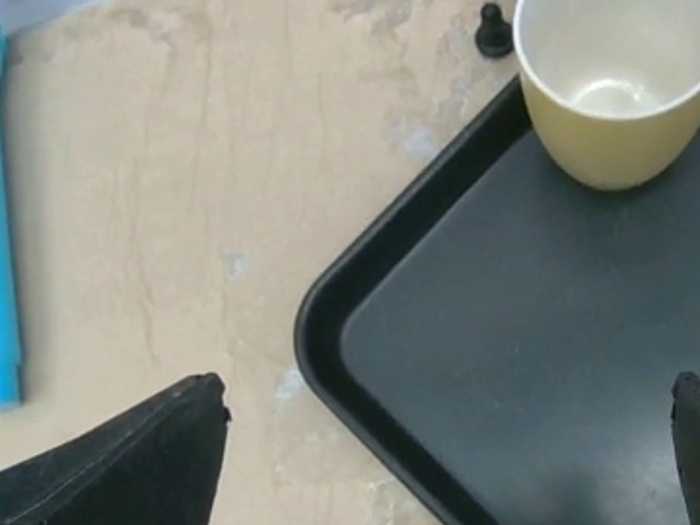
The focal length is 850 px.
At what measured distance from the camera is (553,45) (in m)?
0.35

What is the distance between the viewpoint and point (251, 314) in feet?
1.39

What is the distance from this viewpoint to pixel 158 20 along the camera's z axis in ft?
1.61

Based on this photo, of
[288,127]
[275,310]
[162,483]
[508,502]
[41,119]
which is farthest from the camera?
[41,119]

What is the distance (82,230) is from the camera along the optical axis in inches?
18.23

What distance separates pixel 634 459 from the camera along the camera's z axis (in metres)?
0.36

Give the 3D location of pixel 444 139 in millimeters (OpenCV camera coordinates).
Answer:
(48, -62, 425)

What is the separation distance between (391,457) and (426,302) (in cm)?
7.9

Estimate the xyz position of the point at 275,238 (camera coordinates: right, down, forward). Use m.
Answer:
(-0.036, -0.012, 0.433)

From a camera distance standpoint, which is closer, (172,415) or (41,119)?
(172,415)

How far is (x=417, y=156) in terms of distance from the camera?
16.78 inches

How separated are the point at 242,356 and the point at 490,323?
0.401ft

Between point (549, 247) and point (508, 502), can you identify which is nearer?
point (508, 502)

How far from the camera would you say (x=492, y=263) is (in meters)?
0.40

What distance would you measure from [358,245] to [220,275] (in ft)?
0.27

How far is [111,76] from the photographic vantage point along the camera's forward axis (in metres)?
0.49

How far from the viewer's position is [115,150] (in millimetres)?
472

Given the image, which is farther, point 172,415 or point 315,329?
point 315,329

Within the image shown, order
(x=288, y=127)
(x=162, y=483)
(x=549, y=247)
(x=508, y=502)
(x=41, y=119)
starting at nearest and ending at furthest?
(x=162, y=483), (x=508, y=502), (x=549, y=247), (x=288, y=127), (x=41, y=119)

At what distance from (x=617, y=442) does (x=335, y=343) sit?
0.453 feet

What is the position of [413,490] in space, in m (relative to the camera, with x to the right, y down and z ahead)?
(0.027, 0.097, 0.355)

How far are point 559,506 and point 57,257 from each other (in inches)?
11.24

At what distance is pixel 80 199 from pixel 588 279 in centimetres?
26.9
